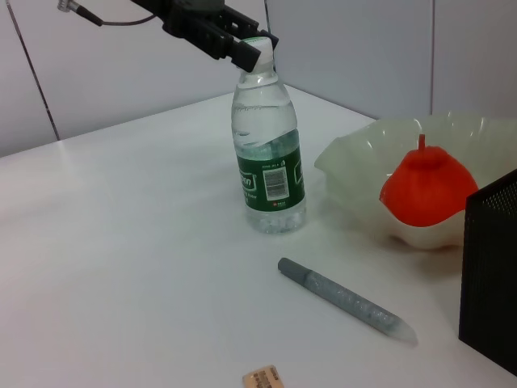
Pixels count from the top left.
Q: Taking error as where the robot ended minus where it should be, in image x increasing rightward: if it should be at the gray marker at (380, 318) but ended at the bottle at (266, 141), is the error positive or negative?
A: negative
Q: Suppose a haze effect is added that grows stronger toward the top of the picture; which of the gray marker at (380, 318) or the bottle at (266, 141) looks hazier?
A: the bottle
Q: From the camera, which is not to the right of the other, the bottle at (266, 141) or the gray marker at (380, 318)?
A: the bottle
